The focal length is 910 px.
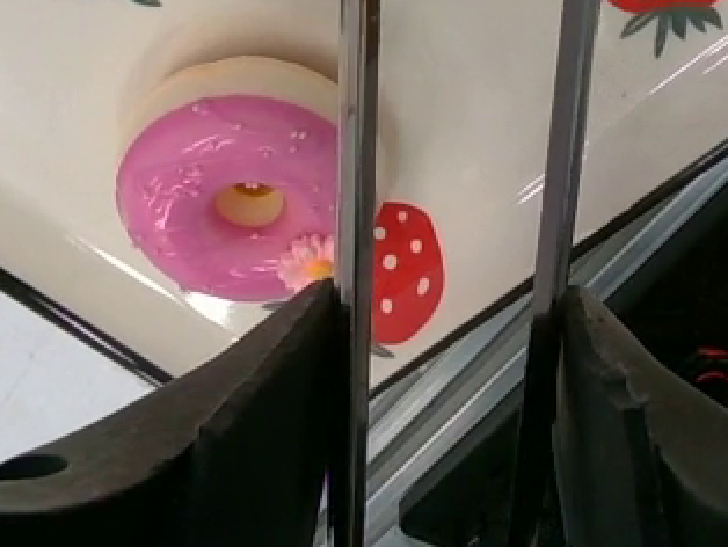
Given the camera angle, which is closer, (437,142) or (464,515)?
(437,142)

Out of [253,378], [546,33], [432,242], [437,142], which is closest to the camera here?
[253,378]

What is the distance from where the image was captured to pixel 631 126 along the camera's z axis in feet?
0.809

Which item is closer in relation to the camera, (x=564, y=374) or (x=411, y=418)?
(x=564, y=374)

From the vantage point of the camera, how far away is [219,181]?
228mm

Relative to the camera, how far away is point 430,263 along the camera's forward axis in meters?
0.281

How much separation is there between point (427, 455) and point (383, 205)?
0.406ft

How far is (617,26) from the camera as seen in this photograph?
23.1 cm

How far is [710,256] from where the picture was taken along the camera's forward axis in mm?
280

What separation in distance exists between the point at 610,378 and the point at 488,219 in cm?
17.2

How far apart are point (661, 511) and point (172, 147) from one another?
0.595 feet

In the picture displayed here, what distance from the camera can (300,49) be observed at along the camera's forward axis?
0.240m

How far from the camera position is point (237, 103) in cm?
21.9

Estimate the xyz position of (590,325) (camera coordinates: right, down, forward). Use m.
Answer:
(0.030, 0.007, 0.121)

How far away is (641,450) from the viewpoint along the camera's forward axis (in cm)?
8.1

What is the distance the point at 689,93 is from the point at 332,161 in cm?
10.0

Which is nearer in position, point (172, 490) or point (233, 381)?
point (172, 490)

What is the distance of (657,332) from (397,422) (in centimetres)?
10.4

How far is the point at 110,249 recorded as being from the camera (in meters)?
0.283

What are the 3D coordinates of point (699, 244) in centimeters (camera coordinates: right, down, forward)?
(10.6, -0.9, 27.8)

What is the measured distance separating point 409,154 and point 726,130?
89 mm

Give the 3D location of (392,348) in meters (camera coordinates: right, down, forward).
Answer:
(0.010, 0.024, 0.296)

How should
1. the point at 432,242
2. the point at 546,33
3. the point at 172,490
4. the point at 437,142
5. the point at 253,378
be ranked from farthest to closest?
the point at 432,242
the point at 437,142
the point at 546,33
the point at 253,378
the point at 172,490
